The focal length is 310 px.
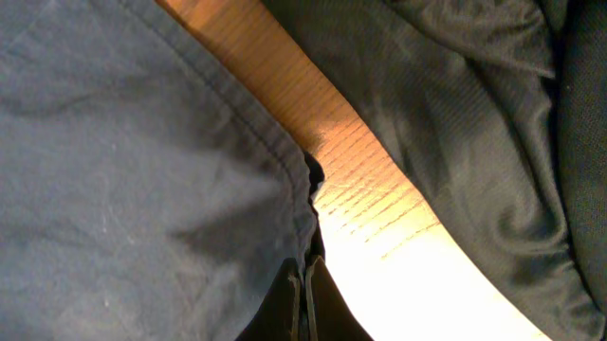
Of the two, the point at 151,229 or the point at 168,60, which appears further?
the point at 151,229

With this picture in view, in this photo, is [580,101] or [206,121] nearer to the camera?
[580,101]

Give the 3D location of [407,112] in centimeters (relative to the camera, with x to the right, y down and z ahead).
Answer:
(5.2, -2.8, 15.1)

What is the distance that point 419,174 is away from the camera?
0.525 ft

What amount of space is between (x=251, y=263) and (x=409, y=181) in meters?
0.10

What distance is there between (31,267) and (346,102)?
0.23 metres

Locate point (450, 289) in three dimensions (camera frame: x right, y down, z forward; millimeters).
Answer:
(88, 70, 179)

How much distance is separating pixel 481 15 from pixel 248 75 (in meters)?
0.11

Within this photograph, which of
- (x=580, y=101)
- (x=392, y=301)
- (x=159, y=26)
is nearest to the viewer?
(x=580, y=101)

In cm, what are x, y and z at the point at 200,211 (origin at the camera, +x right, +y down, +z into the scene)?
(-6.0, 2.5, 18.3)

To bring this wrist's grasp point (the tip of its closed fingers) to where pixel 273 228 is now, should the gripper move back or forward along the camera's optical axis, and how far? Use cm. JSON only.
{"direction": "forward", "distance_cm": 8.2}

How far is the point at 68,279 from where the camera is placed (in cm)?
20.5

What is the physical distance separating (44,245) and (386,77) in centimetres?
23.6

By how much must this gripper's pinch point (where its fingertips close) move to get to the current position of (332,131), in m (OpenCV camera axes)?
(0.017, -0.056, 0.073)

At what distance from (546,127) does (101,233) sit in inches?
9.57

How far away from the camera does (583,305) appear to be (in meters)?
0.15

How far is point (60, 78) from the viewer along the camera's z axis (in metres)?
0.17

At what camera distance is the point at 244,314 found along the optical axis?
19.1 centimetres

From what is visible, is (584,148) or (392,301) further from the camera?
(392,301)

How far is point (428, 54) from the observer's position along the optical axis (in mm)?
138

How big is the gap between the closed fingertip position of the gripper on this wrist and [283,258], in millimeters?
85

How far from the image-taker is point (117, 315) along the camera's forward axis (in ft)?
0.68

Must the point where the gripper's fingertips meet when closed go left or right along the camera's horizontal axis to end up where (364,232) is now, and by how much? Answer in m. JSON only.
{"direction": "right", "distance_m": 0.037}

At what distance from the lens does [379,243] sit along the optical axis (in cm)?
17.8

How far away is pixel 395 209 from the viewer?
17.3 centimetres

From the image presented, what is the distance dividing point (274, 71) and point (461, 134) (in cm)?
9.8

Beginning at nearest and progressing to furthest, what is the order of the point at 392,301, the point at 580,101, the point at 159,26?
the point at 580,101
the point at 159,26
the point at 392,301
